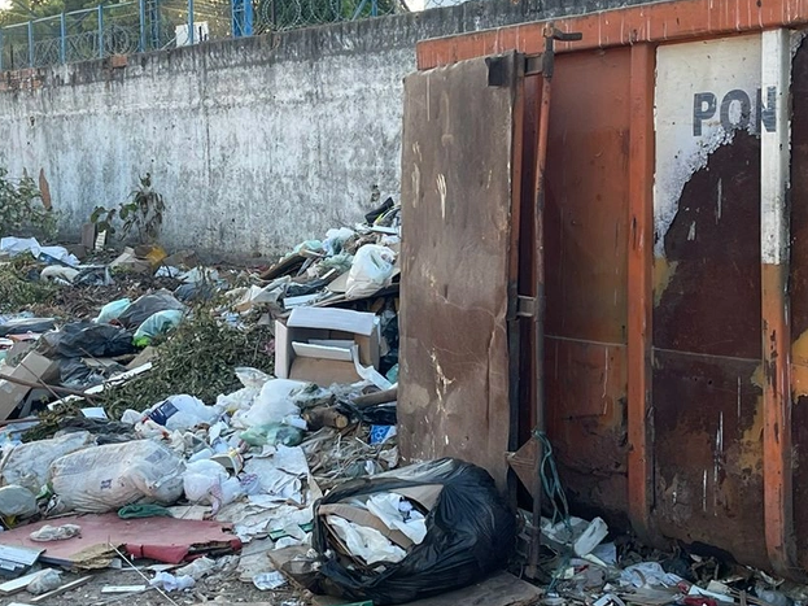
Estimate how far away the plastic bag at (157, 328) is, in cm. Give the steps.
Endpoints: (133, 344), (181, 310)
Actual size ≈ 39.2 cm
Apparent size = √((181 - 133)² + (344 - 310)²) = 59 px
Focal length ≈ 1260 px
Distance from the camera = focal length · actual size / apparent size = 1260 · 39.2 / 59 = 837.2 cm
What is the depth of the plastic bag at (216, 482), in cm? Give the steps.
Endpoints: (182, 485), (242, 485)
Actual size ≈ 25.5 cm
Apparent size = 242 - 182 = 60 px
Distance from the camera = focal length · actual size / apparent size = 1260 · 25.5 / 60 = 535.5 cm
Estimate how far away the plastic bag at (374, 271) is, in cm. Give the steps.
Endpoints: (370, 243), (370, 296)
Actual size ≈ 27.8 cm
Apparent size = 296 - 243 = 53 px
Distance from the camera = focal length · actual size / apparent size = 1260 · 27.8 / 53 = 660.9 cm
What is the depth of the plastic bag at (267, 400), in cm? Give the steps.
Endpoints: (235, 417), (298, 417)
Actual size ≈ 30.7 cm
Apparent size = 298 - 235 = 63 px
Distance from the camera = focal length · actual size / apparent size = 1260 · 30.7 / 63 = 614.0 cm
